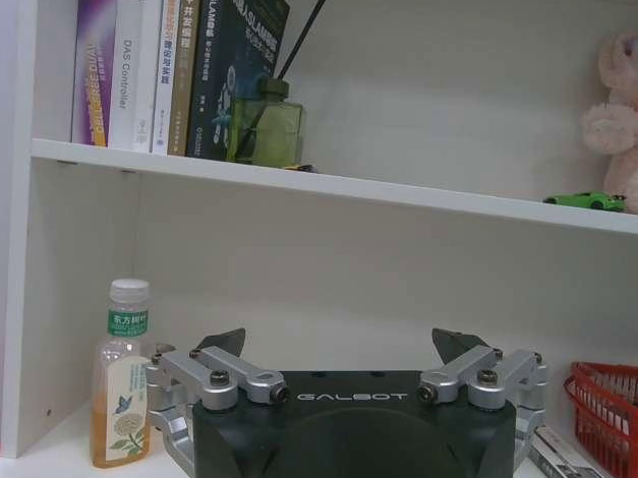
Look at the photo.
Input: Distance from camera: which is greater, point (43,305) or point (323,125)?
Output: Point (323,125)
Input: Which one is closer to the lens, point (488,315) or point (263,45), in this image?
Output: Point (263,45)
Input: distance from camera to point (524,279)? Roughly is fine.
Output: ~0.64 m
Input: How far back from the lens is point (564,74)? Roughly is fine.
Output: ~0.61 m
